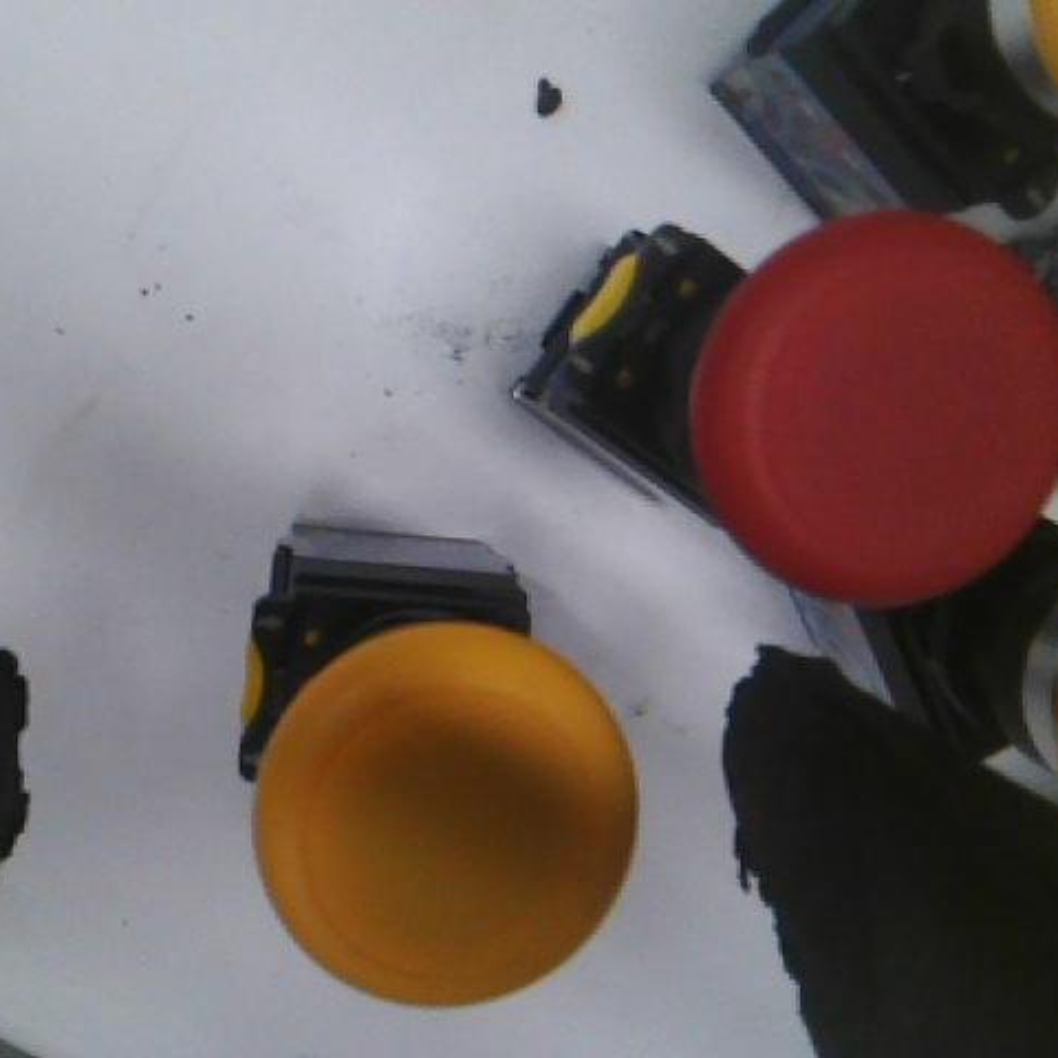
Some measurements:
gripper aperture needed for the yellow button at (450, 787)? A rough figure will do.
Roughly 4 cm.
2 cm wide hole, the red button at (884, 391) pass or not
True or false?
False.
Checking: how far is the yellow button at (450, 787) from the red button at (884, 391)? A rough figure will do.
Roughly 6 cm.
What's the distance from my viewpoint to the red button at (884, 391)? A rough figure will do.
Roughly 10 cm.
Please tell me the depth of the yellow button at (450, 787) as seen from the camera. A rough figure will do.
Roughly 10 cm.
